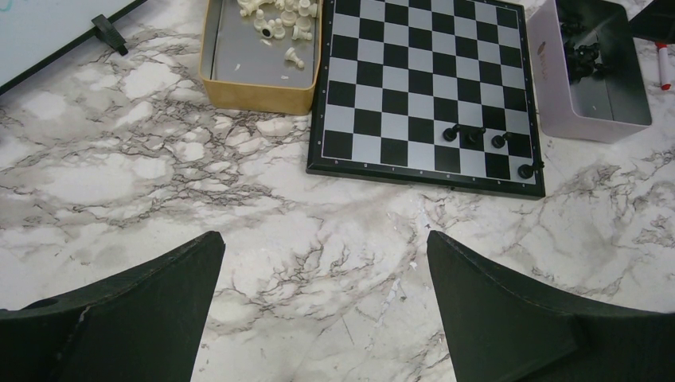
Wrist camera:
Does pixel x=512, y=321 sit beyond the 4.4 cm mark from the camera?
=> yes
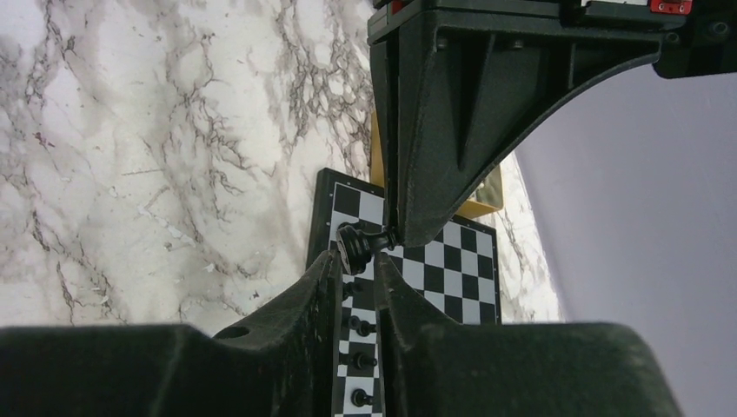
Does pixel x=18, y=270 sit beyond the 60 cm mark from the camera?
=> no
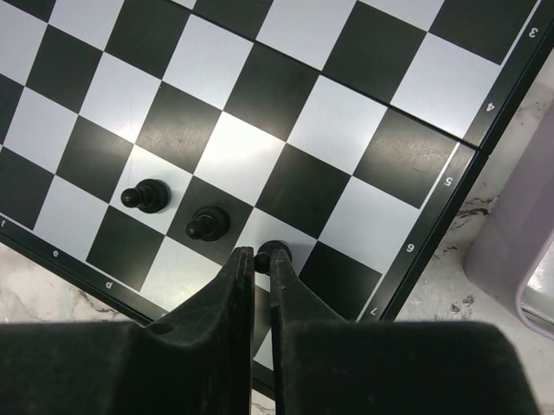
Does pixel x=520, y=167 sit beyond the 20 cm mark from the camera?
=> no
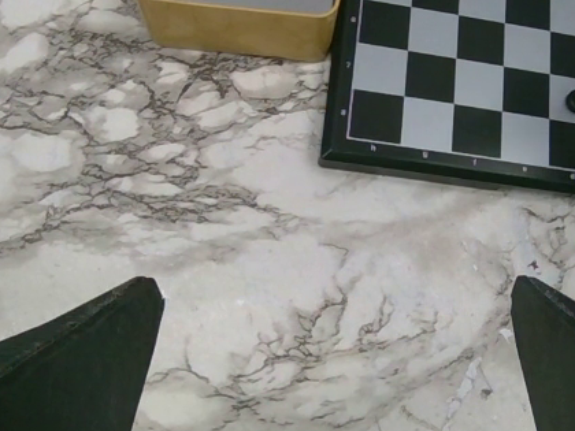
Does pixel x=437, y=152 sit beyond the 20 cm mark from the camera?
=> yes
